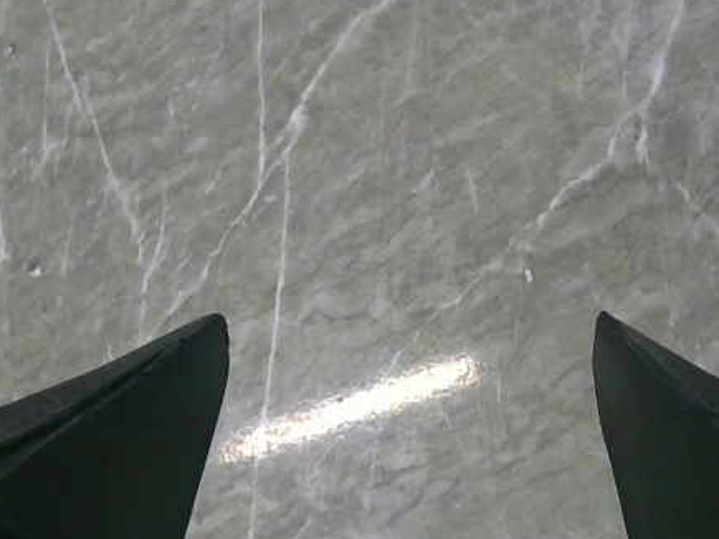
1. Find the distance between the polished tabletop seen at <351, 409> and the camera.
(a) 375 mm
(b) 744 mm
(a) 375 mm
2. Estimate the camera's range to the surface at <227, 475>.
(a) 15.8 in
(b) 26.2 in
(a) 15.8 in
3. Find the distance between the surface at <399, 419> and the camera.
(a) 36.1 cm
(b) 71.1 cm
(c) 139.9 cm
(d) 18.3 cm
(a) 36.1 cm
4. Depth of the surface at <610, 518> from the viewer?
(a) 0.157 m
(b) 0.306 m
(b) 0.306 m
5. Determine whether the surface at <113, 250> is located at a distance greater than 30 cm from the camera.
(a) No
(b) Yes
(b) Yes
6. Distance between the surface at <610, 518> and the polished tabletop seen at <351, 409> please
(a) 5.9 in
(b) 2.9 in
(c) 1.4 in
(a) 5.9 in
